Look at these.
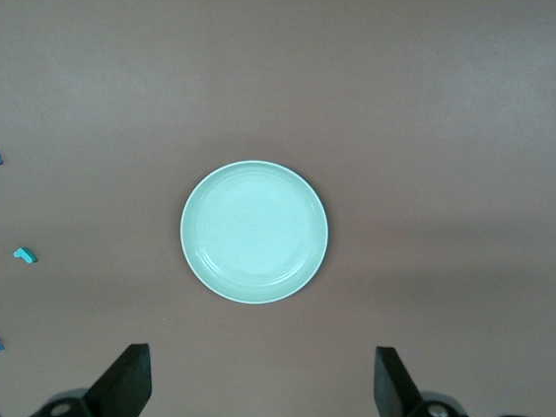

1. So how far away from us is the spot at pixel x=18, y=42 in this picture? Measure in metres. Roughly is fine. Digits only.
0.51
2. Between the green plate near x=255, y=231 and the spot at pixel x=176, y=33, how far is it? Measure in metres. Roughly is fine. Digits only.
0.28
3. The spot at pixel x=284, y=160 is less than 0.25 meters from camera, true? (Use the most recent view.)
no
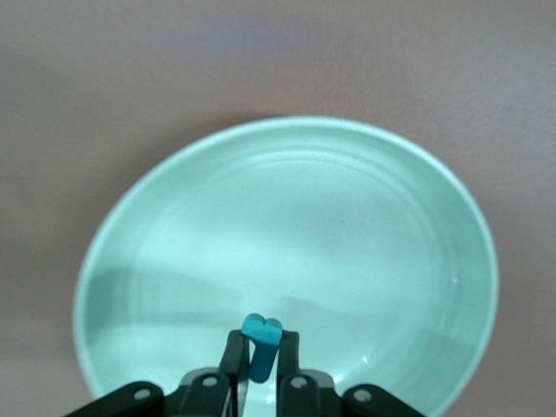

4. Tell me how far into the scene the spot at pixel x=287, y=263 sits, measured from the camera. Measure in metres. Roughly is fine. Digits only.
0.19
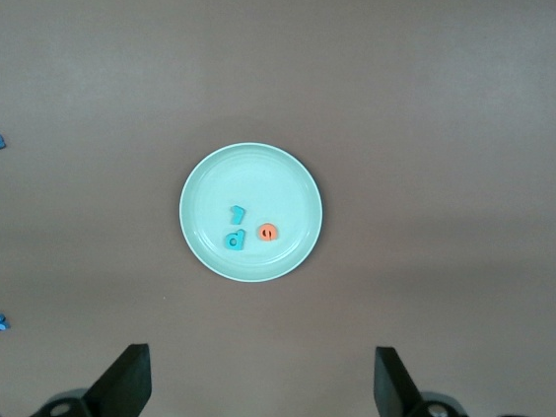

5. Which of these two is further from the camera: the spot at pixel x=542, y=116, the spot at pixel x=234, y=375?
spot at pixel x=234, y=375
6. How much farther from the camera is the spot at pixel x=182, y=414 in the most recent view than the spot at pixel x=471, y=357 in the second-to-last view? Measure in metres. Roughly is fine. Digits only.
0.43
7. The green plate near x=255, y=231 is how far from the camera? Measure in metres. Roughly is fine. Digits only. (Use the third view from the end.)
0.53
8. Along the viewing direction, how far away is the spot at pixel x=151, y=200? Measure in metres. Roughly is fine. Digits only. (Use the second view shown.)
0.16
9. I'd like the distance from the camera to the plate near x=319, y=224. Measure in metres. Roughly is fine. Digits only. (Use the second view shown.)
0.18
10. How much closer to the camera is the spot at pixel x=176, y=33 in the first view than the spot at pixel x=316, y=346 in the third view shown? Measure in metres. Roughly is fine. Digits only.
0.10
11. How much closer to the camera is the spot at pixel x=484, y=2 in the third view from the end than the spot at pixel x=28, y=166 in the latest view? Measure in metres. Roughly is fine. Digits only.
0.08
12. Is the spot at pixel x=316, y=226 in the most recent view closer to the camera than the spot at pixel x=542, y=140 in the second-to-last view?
no
